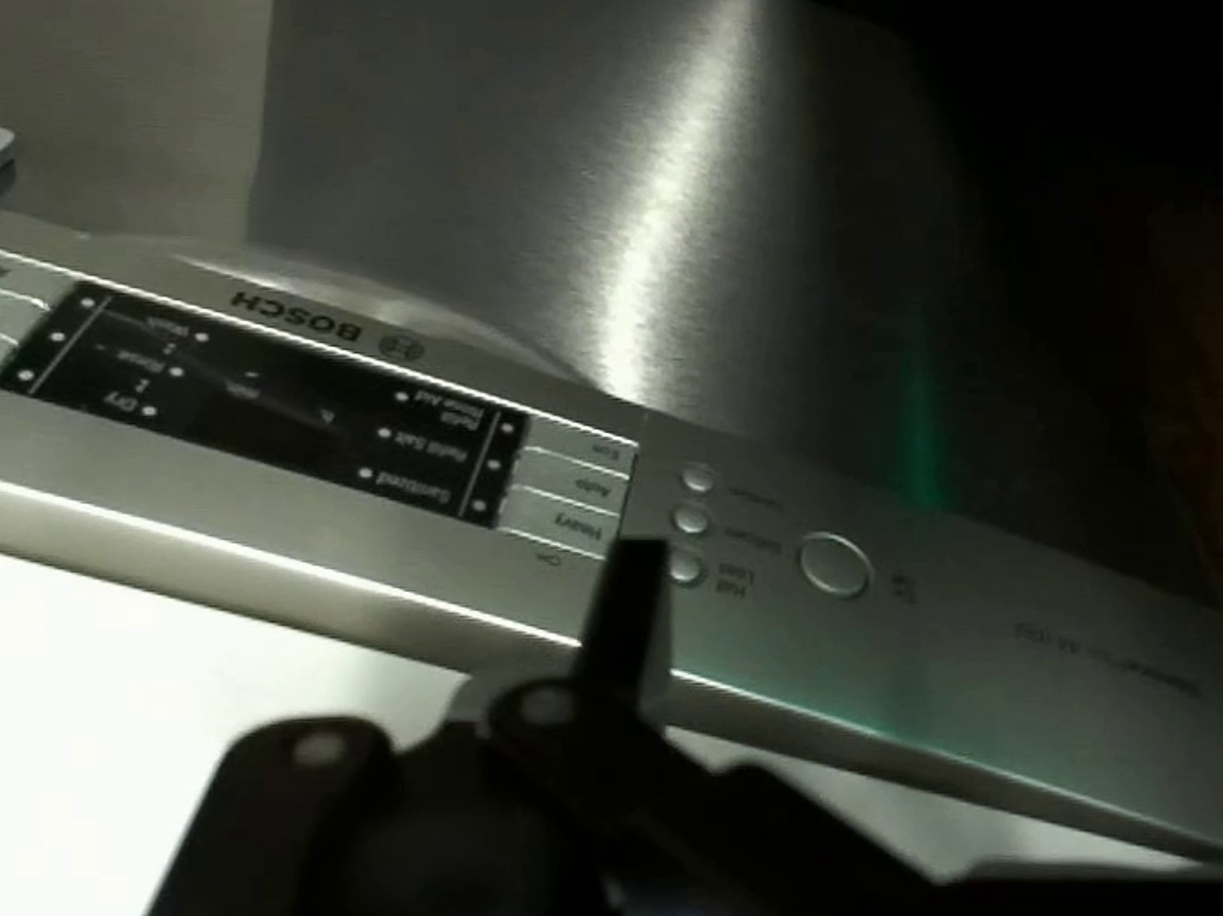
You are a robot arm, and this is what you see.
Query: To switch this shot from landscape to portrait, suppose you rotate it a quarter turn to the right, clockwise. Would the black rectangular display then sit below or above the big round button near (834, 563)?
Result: above
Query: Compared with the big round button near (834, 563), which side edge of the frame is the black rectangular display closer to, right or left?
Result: left
